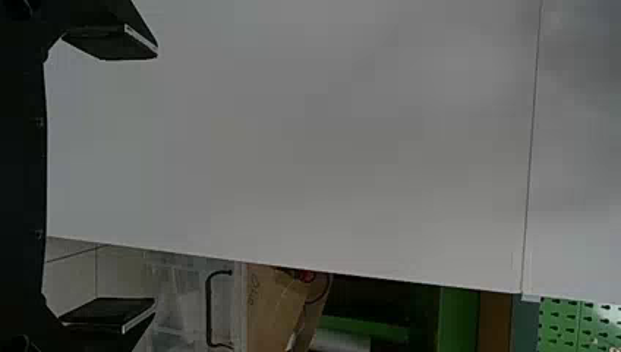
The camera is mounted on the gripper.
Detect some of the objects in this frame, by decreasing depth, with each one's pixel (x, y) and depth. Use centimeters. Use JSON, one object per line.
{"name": "green perforated panel", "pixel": [564, 326], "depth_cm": 113.9}
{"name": "cardboard box", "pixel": [280, 305], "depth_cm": 78.2}

